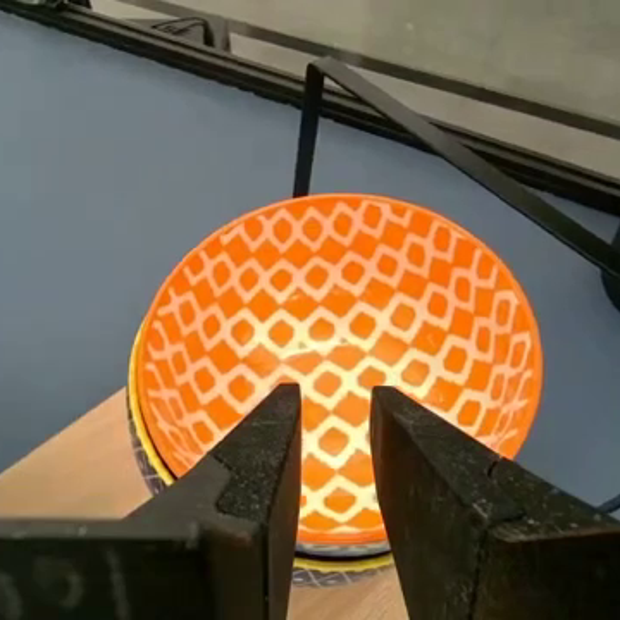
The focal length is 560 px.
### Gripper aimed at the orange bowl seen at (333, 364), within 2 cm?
Nope.

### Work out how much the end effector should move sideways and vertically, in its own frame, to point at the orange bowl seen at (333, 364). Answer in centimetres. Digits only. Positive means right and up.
(0.6, -3.3)

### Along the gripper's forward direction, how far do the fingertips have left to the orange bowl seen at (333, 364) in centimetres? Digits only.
8.9

